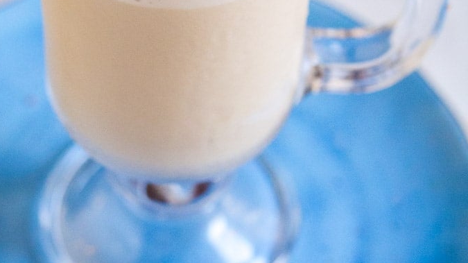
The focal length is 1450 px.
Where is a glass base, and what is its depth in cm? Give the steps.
Pixel: (163, 240)
Edge pixels: (35, 238), (292, 240)
Apparent size = √((292 − 35)² + (240 − 238)²) = 257 px
Real size ≈ 7.3 cm
Distance from the camera = focal length × real size ÷ apparent size = 1450 × 7.3 ÷ 257 = 41.2 cm
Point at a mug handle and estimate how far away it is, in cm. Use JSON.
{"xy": [390, 39], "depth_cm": 38.0}
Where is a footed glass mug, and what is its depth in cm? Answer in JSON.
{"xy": [202, 82], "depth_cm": 34.1}
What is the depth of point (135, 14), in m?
0.321
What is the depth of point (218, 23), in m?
0.326
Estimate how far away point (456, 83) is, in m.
0.438
